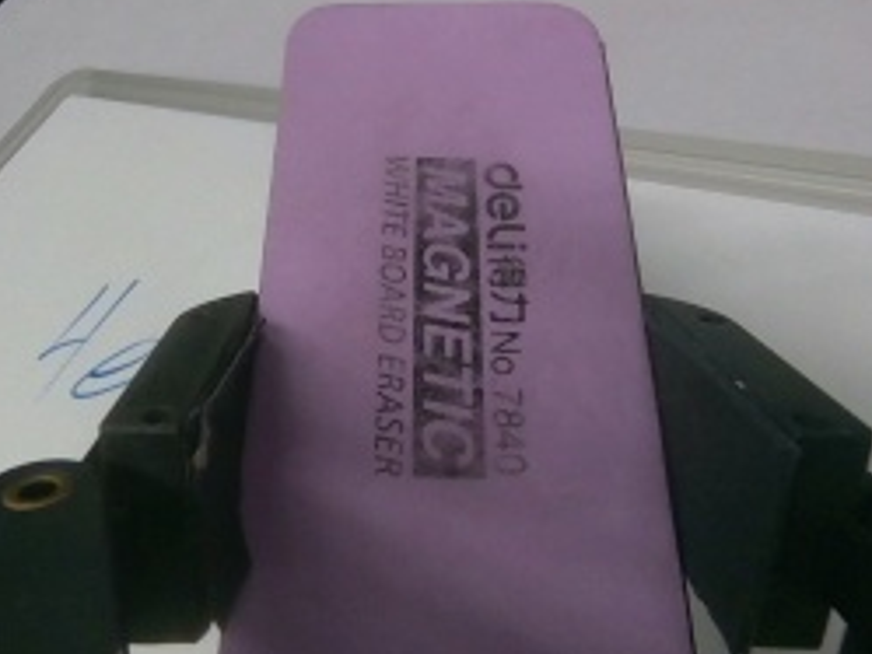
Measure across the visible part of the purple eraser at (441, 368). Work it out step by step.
True size ≈ 4.4 cm
Edge pixels: (257, 368), (646, 368)
Size in pixels = 646 - 257 = 389 px
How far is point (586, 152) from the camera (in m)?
0.095
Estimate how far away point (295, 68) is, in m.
0.109
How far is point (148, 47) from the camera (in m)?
0.393
